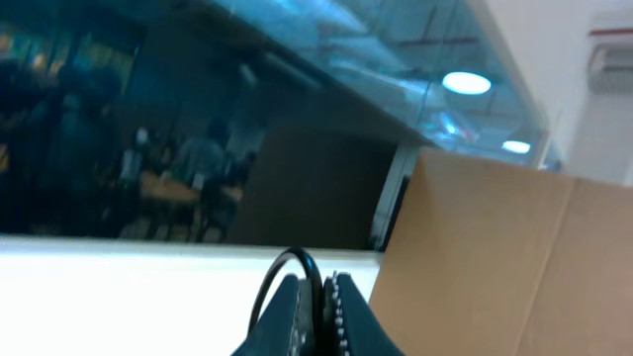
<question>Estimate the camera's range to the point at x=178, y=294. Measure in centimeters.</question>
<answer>58.1 centimeters, roughly.</answer>
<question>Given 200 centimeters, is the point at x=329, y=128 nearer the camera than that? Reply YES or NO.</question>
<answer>YES</answer>
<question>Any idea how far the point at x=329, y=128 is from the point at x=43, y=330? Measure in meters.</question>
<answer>It's about 0.755 meters.</answer>
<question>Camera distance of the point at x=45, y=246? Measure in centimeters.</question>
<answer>The camera is 45.0 centimeters from the point at x=45, y=246.</answer>
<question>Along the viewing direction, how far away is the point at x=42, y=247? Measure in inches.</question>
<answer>I'd say 17.5 inches.</answer>
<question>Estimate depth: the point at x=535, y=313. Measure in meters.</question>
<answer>About 0.763 meters from the camera.</answer>
